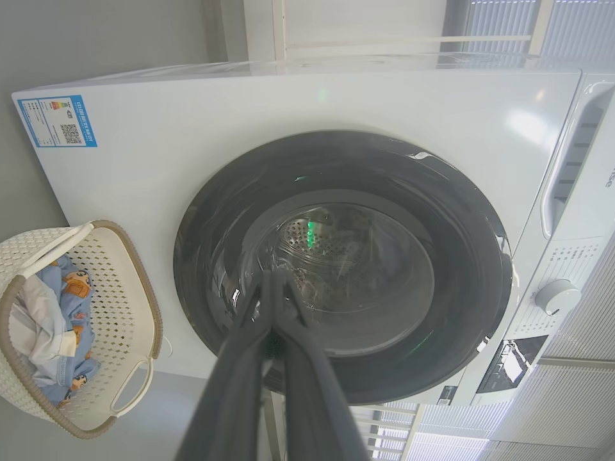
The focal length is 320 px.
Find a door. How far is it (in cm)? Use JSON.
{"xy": [466, 243], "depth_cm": 38.7}
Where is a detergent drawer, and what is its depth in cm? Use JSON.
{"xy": [582, 160], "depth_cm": 34.0}
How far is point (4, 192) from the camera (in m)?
0.416
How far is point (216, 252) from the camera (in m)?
0.440
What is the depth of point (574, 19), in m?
0.759
